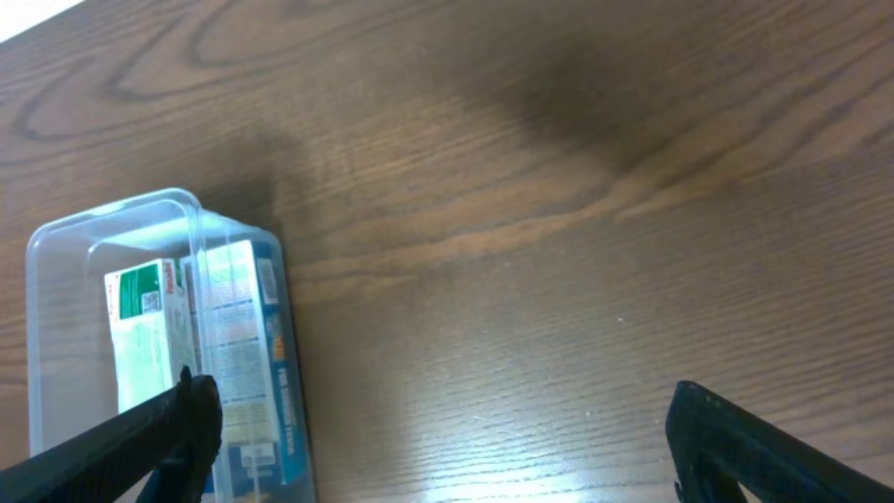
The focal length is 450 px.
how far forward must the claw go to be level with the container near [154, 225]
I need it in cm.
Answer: 20.4 cm in the pointing direction.
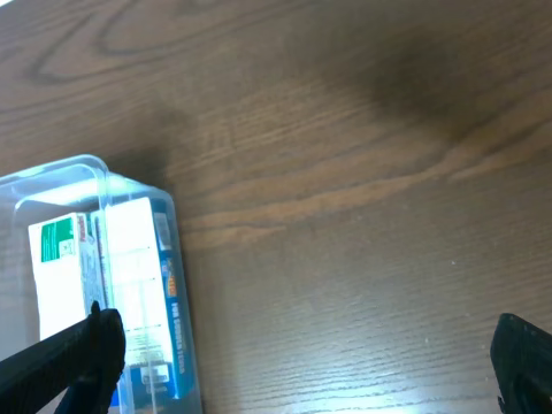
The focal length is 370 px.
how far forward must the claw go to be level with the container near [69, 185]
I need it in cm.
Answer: 20.5 cm in the pointing direction.
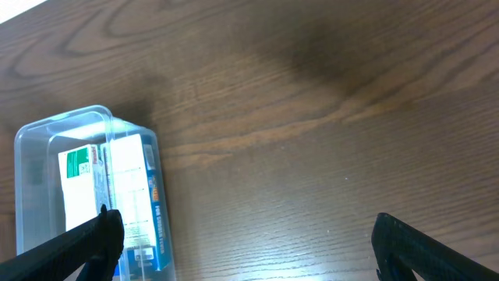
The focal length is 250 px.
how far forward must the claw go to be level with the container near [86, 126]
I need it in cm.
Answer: 20.4 cm in the pointing direction.
